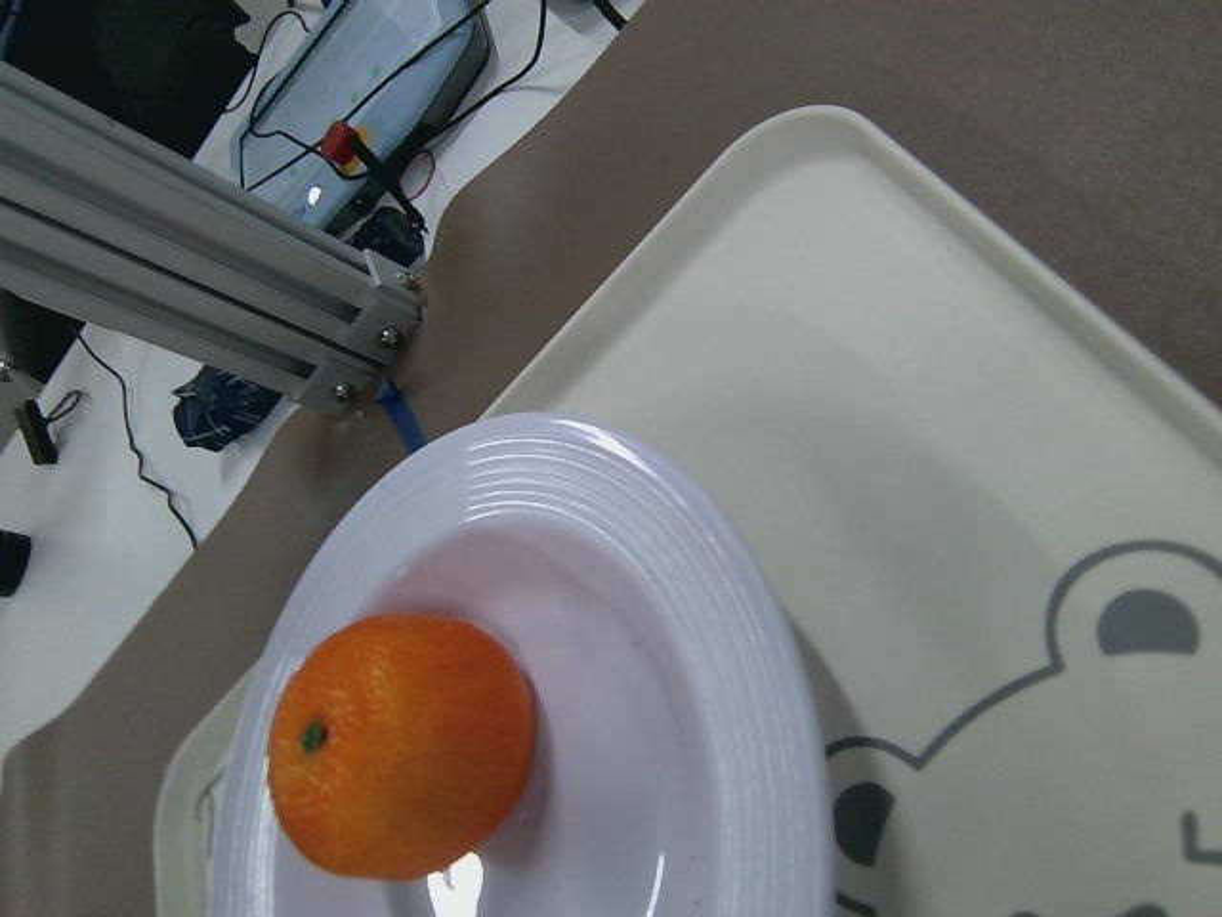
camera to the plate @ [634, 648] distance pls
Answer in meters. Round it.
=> 0.21 m.
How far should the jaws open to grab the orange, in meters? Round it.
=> 0.06 m.
